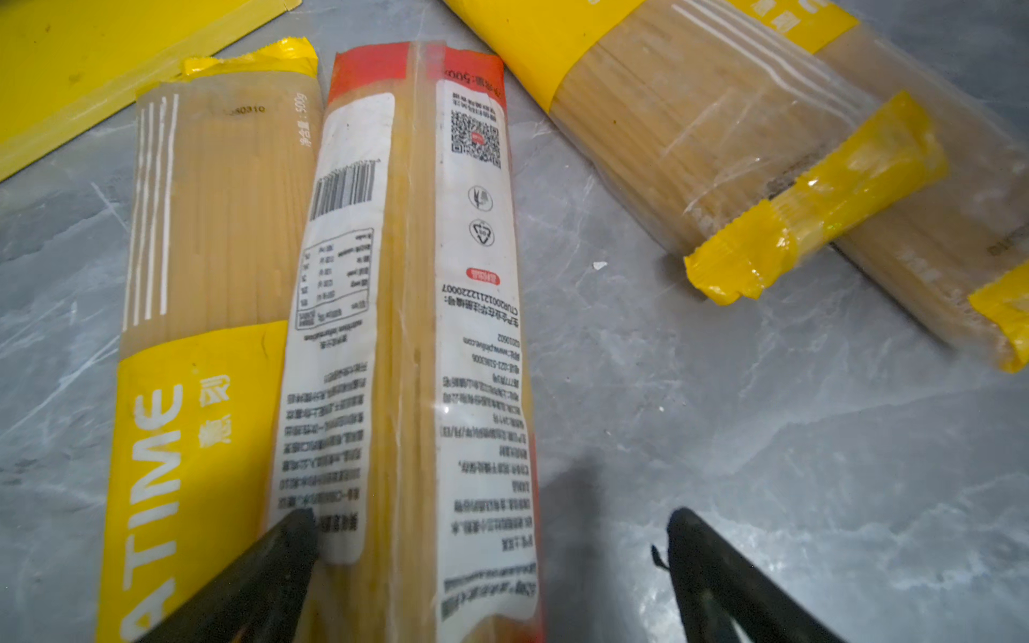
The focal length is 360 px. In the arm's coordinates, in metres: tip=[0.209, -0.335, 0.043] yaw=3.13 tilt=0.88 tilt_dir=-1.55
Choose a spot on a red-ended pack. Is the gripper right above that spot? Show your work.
Red-ended pack: pixel (405, 451)
Spot straight below the gripper: (490, 533)
Error right in the image ≈ -0.022 m
Error up in the image ≈ 0.018 m
Image right, in the arm's axes = (cos(yaw), sin(yaw)) = (cos(3.13), sin(3.13)) = (-1.000, 0.012)
Image up, in the arm's axes = (-sin(yaw), cos(yaw)) = (-0.012, -1.000)
Move = error right · image right + error up · image up = -0.022 · (-1.000, 0.012) + 0.018 · (-0.012, -1.000) = (0.022, -0.018) m
New position = tip + move = (0.209, -0.335) + (0.022, -0.018) = (0.231, -0.353) m
Distance to move = √(0.022² + (-0.018)²) = 0.028 m
Lined up (within 0.02 m)? 0.028 ≥ 0.02, so no
